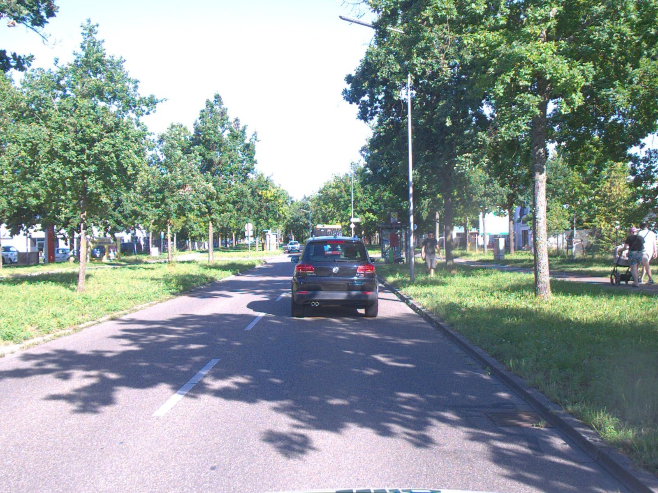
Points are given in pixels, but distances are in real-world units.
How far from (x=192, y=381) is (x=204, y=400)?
874 millimetres

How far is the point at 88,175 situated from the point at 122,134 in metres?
1.69

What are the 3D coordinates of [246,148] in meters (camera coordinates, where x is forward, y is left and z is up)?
(46.27, 5.67, 6.45)

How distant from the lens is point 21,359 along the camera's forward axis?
388 inches

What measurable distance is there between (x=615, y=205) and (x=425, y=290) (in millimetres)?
21554

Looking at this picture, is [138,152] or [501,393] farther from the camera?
[138,152]

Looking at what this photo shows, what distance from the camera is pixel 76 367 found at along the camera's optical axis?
892cm

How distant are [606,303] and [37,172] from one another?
16424mm

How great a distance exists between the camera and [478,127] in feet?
90.0

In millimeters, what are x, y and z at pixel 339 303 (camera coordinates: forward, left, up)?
(13119, -200, -1076)

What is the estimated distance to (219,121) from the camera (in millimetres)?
42926

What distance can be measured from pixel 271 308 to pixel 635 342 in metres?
8.75

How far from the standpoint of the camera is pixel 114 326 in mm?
13730

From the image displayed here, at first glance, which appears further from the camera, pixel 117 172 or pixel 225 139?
pixel 225 139

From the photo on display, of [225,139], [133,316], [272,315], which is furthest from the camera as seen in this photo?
[225,139]

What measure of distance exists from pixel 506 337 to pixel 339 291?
4125 millimetres

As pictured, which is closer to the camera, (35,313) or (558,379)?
(558,379)

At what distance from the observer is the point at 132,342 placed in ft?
36.3

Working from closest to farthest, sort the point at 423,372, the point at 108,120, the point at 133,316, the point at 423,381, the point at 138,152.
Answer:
the point at 423,381, the point at 423,372, the point at 133,316, the point at 108,120, the point at 138,152

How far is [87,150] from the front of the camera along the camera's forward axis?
2015 centimetres

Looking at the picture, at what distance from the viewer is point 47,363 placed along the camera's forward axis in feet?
30.5

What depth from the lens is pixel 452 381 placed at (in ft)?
24.4

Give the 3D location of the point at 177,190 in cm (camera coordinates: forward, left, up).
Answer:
(3238, 730, 260)
